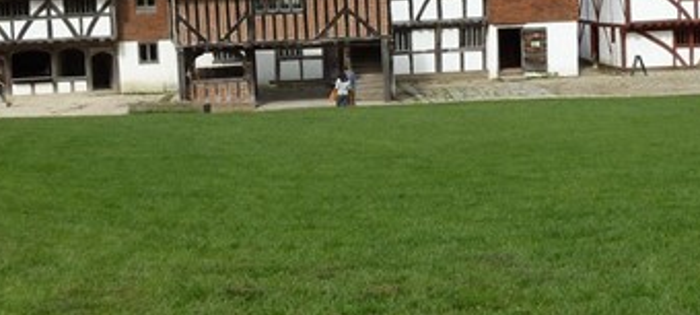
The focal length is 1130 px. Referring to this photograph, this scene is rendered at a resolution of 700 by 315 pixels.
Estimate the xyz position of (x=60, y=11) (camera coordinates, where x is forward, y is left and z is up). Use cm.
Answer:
(3721, 963, 486)

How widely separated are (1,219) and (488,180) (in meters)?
5.20

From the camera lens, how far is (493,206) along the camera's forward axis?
411 inches

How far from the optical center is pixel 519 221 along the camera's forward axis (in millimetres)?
9525

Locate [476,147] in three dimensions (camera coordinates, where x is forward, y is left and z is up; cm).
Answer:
(1659, -185, 16)

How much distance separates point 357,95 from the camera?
32.8 metres

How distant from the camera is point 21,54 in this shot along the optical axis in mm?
38469

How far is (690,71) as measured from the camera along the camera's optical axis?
3831 centimetres

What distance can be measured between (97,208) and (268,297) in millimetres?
4652

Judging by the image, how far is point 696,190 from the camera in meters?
11.1

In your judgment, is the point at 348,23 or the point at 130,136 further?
the point at 348,23

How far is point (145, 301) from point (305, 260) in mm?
1541

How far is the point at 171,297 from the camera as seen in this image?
682cm

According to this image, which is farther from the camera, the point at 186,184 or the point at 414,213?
the point at 186,184

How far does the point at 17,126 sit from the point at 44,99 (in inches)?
497

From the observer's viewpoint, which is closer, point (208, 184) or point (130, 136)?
point (208, 184)

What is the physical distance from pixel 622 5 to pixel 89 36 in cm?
1814

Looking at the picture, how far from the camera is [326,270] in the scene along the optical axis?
7.60m

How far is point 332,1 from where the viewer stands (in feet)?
107

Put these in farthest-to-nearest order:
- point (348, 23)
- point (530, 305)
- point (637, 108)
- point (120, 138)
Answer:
1. point (348, 23)
2. point (637, 108)
3. point (120, 138)
4. point (530, 305)

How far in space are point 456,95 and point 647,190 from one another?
2080 centimetres

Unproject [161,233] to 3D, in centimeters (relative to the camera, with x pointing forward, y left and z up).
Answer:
(945, 157, -63)

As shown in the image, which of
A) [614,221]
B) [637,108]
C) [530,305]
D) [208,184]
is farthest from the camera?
[637,108]
